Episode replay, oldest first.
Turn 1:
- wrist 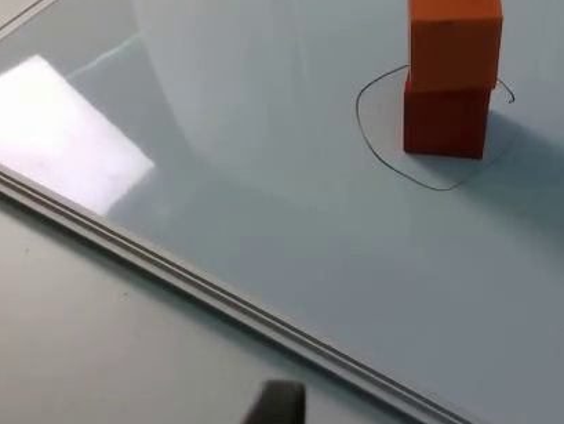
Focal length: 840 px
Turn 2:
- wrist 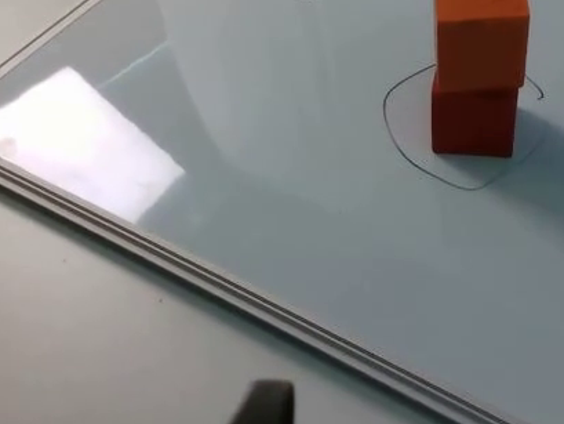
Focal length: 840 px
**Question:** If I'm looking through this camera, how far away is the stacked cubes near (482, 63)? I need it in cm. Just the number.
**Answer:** 46.5

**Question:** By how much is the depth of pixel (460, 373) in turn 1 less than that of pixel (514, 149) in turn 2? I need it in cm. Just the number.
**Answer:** 9.6

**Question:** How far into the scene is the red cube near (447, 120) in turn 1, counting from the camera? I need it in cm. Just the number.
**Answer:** 49.8

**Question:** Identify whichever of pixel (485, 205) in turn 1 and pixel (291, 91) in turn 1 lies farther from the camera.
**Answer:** pixel (291, 91) in turn 1

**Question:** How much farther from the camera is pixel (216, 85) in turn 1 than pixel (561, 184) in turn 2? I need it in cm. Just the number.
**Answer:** 9.4

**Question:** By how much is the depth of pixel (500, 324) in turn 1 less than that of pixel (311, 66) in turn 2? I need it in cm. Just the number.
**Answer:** 16.1

